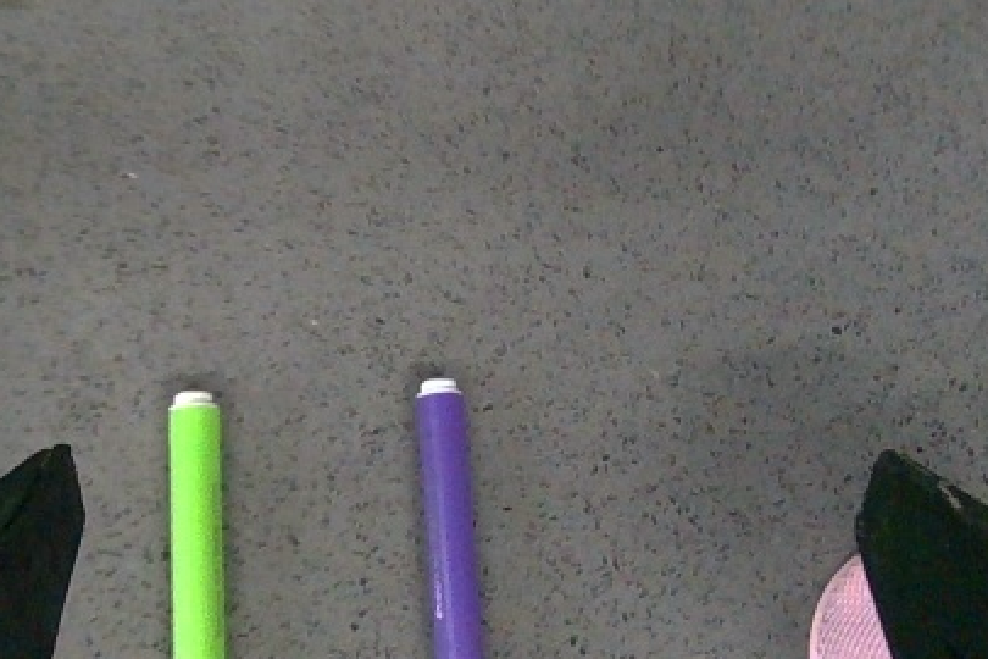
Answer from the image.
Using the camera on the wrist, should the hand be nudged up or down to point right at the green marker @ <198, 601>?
down

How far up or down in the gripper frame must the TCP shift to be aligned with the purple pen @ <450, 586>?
down: 163 mm

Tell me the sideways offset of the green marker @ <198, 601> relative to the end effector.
left: 62 mm

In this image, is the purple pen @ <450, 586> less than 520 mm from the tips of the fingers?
yes

